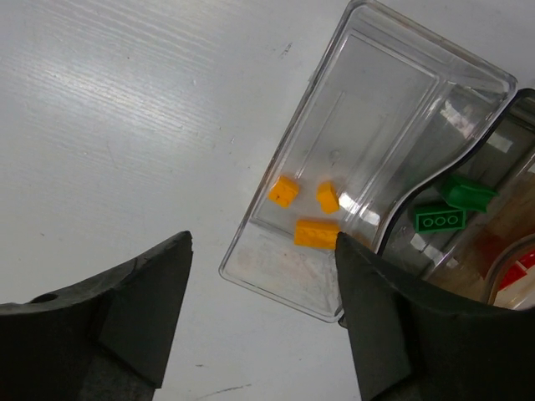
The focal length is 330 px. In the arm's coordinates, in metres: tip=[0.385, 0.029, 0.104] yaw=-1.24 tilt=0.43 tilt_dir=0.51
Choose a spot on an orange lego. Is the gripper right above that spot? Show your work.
Orange lego: pixel (285, 190)
Going straight down, the gripper lands at: (278, 169)
Gap right in the picture ≈ 0.006 m
Gap up in the picture ≈ -0.011 m
Picture right, in the arm's axes = (cos(yaw), sin(yaw)) = (cos(-1.24), sin(-1.24)) = (0.325, -0.946)
Picture up, in the arm's axes = (-sin(yaw), cos(yaw)) = (0.946, 0.325)
Move = gap right × picture right + gap up × picture up = 0.006 × (0.325, -0.946) + (-0.011) × (0.946, 0.325) = (-0.008, -0.009) m
Goal = tip + move = (0.385, 0.029) + (-0.008, -0.009) = (0.377, 0.020) m
Distance to move = √((-0.008)² + (-0.009)²) = 0.012 m
Lined up (within 0.02 m)? 0.012 < 0.02, so yes
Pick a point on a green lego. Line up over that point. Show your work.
Green lego: pixel (431, 217)
Going straight down, the gripper lands at: (278, 169)
Gap right in the picture ≈ 0.107 m
Gap up in the picture ≈ -0.029 m
Picture right, in the arm's axes = (cos(yaw), sin(yaw)) = (cos(-1.24), sin(-1.24)) = (0.325, -0.946)
Picture up, in the arm's axes = (-sin(yaw), cos(yaw)) = (0.946, 0.325)
Move = gap right × picture right + gap up × picture up = 0.107 × (0.325, -0.946) + (-0.029) × (0.946, 0.325) = (0.007, -0.111) m
Goal = tip + move = (0.385, 0.029) + (0.007, -0.111) = (0.392, -0.082) m
Distance to move = √(0.007² + (-0.111)²) = 0.111 m
Lined up before the move (within 0.02 m)? 0.111 ≥ 0.02, so no
